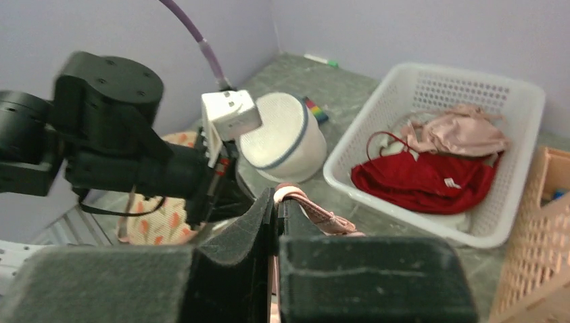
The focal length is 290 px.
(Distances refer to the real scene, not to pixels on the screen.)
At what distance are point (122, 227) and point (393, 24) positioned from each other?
0.721 meters

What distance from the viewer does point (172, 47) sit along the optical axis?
2.310ft

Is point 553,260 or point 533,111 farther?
point 533,111

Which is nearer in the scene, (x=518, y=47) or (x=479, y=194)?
(x=479, y=194)

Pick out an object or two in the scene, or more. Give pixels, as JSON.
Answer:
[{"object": "strap", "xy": [316, 211]}]

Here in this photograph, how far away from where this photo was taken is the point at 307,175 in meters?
0.587

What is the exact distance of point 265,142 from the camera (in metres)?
0.569

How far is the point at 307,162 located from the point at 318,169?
7.1cm

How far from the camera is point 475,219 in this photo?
44.5cm

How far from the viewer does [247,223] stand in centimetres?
9.6

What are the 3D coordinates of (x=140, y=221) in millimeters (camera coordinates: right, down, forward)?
(-283, 116, 577)

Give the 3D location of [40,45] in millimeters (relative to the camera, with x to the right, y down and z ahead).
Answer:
(-439, -209, 529)

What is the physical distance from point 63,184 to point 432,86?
0.835m

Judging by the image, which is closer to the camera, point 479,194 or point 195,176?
point 195,176

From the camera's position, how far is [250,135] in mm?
599

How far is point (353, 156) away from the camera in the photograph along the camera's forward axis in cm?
53.3

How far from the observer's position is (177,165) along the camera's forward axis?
11.42 inches

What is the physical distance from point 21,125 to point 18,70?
0.420m
